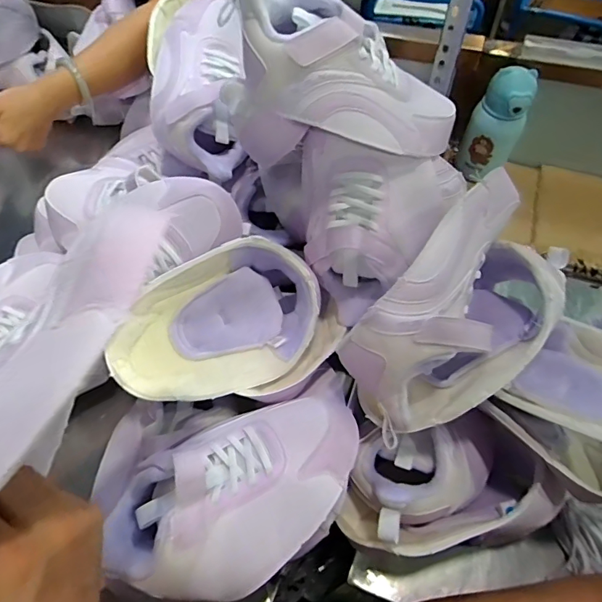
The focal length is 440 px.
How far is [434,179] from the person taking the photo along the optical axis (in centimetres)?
45.4

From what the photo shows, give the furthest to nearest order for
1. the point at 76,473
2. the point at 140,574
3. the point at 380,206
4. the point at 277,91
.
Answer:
the point at 76,473 > the point at 380,206 > the point at 277,91 > the point at 140,574

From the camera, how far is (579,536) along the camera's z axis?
0.46 m

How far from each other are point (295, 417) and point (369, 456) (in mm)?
97

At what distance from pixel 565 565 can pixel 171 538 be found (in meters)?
0.40

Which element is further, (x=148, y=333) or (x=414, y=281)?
(x=148, y=333)

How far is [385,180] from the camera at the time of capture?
1.451 feet

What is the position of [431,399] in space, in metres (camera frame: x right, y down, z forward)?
(0.124, 0.094, 0.423)

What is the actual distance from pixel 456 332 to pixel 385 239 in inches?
5.03

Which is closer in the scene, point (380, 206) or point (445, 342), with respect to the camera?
point (445, 342)

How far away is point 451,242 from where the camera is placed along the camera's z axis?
36.6cm

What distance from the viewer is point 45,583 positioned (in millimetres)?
211

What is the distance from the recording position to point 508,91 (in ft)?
2.10

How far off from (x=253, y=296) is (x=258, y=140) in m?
0.17

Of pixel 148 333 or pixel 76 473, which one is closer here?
pixel 148 333

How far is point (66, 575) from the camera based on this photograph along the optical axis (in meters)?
0.22

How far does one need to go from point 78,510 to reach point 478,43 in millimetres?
802

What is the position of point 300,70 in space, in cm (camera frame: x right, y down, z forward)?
(-0.1, -19.5, 37.6)

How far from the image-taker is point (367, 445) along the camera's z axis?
1.457 ft

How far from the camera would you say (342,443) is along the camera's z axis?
0.39 metres

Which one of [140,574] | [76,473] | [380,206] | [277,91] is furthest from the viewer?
[76,473]

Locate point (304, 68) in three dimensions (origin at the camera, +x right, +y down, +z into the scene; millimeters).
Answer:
(3, -196, 375)

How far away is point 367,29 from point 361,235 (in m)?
0.44
